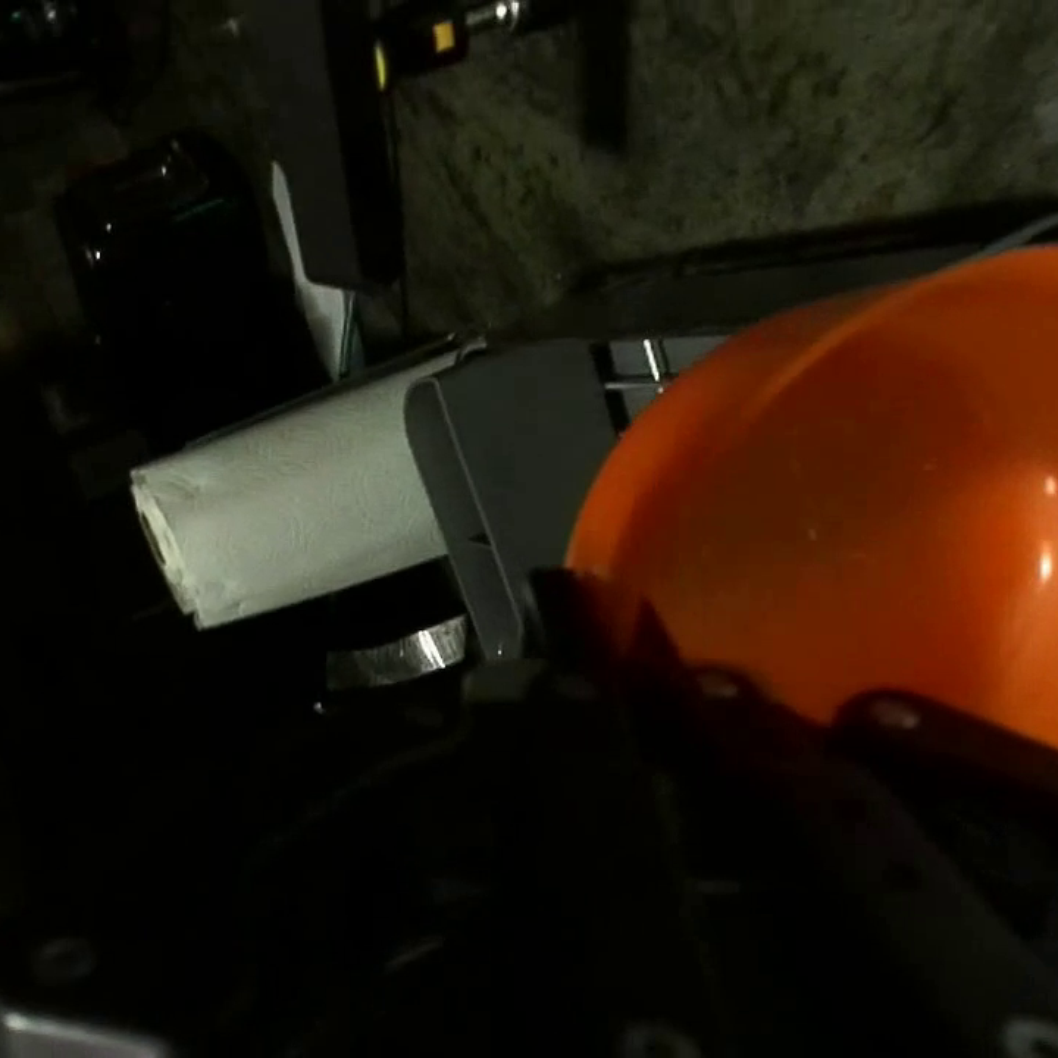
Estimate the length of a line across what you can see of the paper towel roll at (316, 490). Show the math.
True size ≈ 13.8 cm
Endpoints: (289, 410), (348, 585)
Apparent size = √((348 − 289)² + (585 − 410)²) = 185 px
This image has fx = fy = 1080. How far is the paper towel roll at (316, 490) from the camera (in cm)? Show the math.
Depth = focal length × true size / apparent size = 1080 × 13.8 / 185 = 80.6 cm
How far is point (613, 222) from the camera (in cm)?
64.3
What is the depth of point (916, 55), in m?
0.424
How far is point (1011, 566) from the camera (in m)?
0.198
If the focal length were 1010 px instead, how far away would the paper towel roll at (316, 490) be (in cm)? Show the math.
Depth = focal length × true size / apparent size = 1010 × 13.8 / 185 = 75.3 cm
